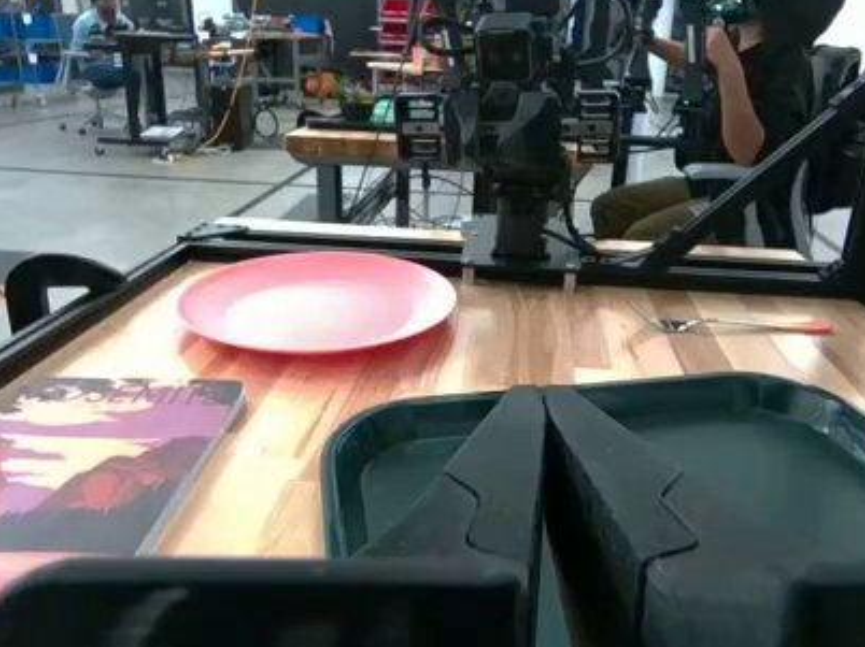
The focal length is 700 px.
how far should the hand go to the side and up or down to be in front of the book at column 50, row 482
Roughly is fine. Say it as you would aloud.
Left by two hundred fifty-two millimetres, then down by one hundred seventy-three millimetres.
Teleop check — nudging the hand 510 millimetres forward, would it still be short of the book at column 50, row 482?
No.
